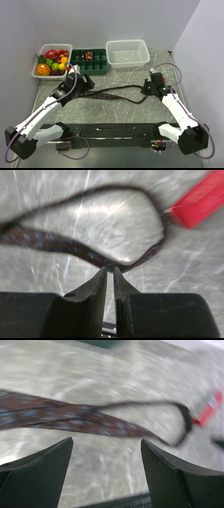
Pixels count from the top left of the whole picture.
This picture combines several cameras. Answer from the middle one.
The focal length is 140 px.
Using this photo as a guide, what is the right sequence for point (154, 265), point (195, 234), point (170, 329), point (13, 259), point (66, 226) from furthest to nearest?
point (13, 259), point (66, 226), point (154, 265), point (195, 234), point (170, 329)

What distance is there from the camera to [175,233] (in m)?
0.231

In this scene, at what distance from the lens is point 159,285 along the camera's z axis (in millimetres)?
262

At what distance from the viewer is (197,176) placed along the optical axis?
20.3 cm

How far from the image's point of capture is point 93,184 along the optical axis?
25.6 centimetres

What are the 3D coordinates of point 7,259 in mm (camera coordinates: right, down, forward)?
(-306, 18, 386)

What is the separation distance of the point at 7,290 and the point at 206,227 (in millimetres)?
540

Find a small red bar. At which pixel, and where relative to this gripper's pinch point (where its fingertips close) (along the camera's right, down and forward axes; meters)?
(199, 201), offset (0.111, -0.082, 0.019)

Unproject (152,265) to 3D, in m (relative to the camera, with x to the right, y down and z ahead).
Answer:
(0.070, 0.024, 0.257)

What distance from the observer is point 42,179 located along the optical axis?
289 mm

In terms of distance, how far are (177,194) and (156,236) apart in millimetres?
73

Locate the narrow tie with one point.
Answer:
[42, 245]

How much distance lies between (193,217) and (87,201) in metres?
0.188

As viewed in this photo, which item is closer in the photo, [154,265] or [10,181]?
[154,265]

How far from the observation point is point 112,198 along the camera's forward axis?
0.824ft

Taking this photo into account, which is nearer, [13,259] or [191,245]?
[191,245]

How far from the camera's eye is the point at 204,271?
0.757ft

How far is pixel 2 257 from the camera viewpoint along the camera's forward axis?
15.33 inches

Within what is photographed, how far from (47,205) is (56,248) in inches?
3.86
